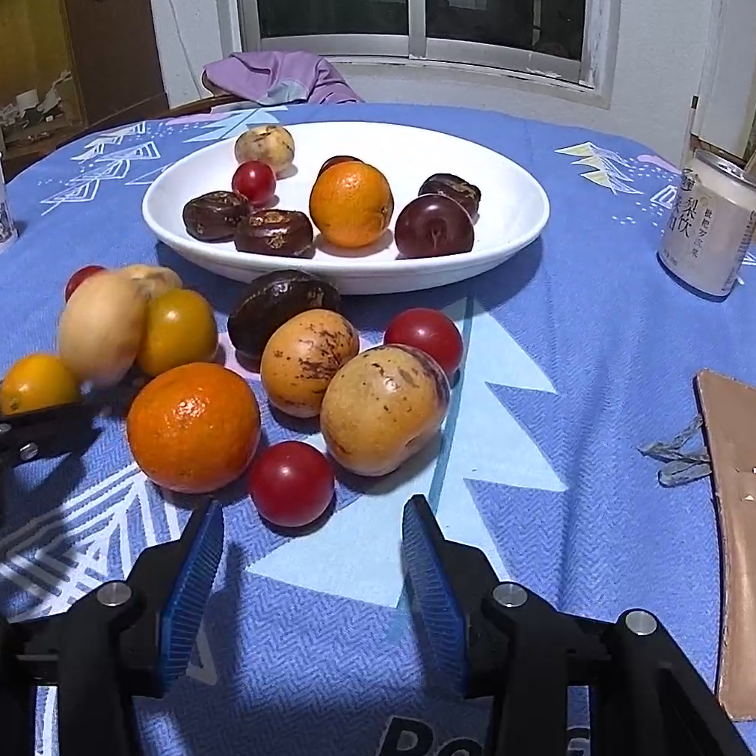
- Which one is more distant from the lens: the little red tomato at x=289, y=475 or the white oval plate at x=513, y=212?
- The white oval plate is the farther one.
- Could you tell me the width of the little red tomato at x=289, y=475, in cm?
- Somewhere near 2.6 centimetres.
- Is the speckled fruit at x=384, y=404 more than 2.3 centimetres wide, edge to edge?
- Yes.
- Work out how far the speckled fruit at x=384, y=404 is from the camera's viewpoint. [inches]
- That's 5.2 inches.
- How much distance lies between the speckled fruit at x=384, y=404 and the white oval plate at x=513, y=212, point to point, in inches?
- Around 7.9 inches, point to point.
